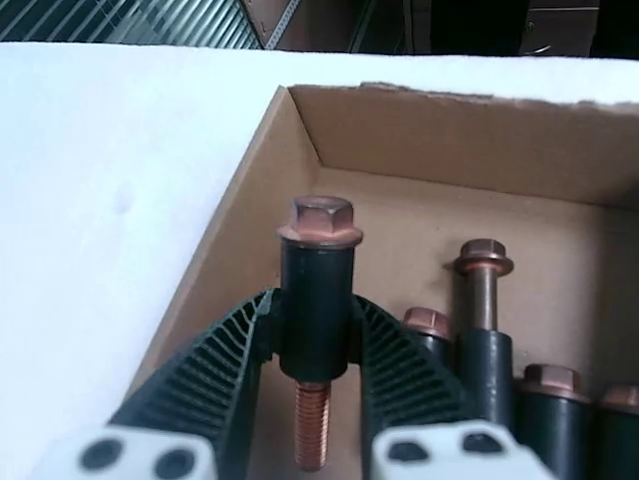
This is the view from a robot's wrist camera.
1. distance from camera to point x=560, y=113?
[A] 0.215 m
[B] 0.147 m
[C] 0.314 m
B
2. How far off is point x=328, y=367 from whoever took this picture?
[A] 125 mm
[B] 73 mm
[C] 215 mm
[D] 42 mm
A
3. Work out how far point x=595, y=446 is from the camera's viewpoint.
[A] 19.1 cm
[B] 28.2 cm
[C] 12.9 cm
C
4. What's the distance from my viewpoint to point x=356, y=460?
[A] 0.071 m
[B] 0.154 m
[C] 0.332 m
B
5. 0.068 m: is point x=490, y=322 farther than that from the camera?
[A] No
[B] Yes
B
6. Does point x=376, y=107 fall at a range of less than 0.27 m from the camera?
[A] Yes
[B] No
A
